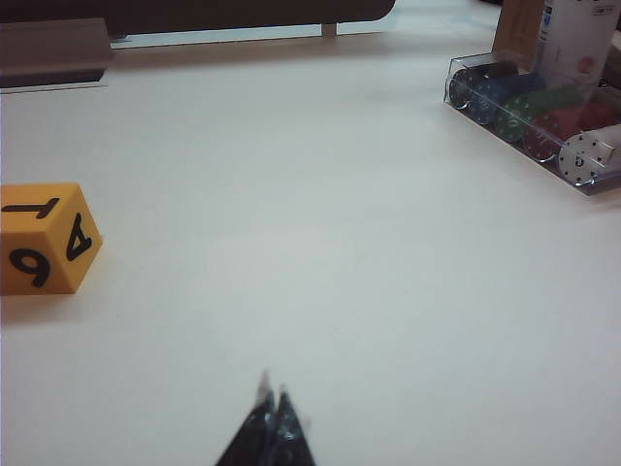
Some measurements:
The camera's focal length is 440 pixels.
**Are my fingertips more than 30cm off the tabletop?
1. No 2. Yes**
1

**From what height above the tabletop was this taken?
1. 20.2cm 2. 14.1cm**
1

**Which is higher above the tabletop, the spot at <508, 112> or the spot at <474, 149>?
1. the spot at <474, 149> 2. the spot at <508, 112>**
2

